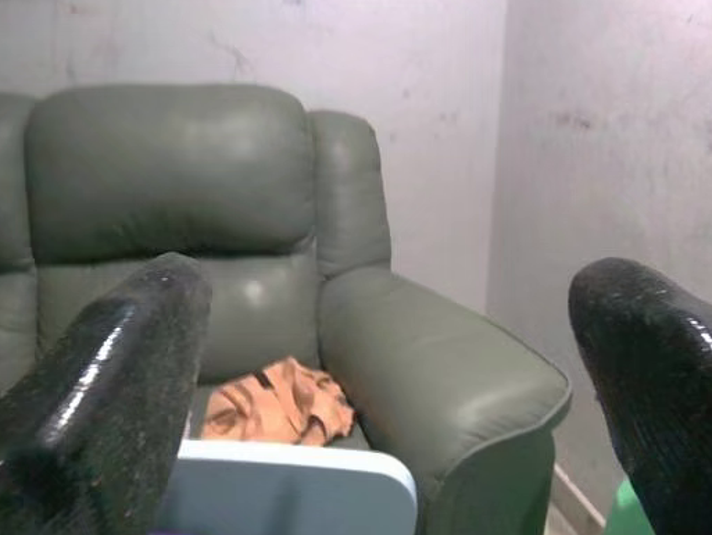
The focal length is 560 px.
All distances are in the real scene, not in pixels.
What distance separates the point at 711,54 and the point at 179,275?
95.3 centimetres

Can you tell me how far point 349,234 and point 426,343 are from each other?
0.36 meters

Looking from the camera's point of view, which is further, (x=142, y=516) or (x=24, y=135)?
(x=24, y=135)

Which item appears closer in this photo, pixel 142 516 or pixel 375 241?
pixel 142 516

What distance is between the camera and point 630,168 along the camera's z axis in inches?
37.81

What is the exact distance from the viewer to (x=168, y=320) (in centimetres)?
7.8

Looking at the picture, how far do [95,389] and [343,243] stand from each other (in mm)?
1054

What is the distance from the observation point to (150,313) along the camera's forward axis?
0.07m

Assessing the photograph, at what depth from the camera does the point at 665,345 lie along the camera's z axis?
73 millimetres

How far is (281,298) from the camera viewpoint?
104.0cm

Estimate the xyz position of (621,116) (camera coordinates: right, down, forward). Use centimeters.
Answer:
(46.1, -26.3, 97.6)

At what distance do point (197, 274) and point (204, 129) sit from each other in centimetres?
99.8

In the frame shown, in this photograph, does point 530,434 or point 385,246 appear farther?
point 385,246

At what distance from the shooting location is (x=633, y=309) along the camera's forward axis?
0.268 ft

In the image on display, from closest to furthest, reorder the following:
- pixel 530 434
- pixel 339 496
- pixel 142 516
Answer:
pixel 142 516 → pixel 339 496 → pixel 530 434

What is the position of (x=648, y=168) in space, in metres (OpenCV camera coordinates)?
(0.481, -0.162, 0.924)

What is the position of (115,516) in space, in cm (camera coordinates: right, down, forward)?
(-2.8, 2.9, 6.6)

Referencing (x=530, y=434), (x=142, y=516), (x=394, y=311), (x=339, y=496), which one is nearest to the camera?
(x=142, y=516)

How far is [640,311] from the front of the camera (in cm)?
8.0

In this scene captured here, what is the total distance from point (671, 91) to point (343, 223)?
0.60m

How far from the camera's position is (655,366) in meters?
0.07

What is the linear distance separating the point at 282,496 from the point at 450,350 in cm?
41.0

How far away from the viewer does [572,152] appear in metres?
1.11
